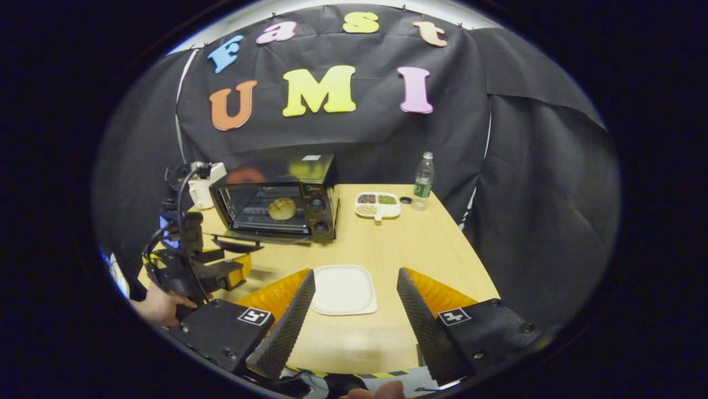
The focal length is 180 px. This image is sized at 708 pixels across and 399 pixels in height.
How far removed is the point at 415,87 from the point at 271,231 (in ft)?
3.01

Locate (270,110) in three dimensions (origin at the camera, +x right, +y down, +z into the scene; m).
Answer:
(-0.417, -0.526, 0.688)

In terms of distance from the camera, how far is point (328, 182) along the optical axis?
0.41 metres

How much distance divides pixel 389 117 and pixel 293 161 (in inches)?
20.49

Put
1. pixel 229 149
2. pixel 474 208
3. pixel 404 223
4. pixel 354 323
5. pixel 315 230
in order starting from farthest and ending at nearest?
pixel 474 208 > pixel 229 149 > pixel 404 223 > pixel 315 230 > pixel 354 323

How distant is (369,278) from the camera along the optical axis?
1.168ft

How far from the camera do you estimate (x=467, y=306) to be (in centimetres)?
6.8

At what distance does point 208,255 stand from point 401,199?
0.64 meters

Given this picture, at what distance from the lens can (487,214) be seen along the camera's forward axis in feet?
2.54

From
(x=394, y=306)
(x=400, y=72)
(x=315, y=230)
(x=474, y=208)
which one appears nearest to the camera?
(x=394, y=306)

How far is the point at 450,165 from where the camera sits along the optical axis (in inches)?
32.87

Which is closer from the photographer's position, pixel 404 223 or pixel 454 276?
pixel 454 276

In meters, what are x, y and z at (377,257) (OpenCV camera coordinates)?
(0.056, 0.150, 0.419)

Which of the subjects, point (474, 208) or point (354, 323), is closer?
point (354, 323)

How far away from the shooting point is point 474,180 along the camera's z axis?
34.03 inches

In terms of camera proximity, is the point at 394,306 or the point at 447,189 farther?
the point at 447,189

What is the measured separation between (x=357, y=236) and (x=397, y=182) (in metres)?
0.51

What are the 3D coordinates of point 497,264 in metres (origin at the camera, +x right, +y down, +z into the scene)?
(0.742, 0.355, 0.644)

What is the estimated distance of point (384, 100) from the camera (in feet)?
2.27

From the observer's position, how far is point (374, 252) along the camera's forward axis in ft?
1.42

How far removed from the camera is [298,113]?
72.0 centimetres

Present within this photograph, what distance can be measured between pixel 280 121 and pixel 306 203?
61.5 cm

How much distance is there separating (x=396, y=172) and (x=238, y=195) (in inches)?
28.17
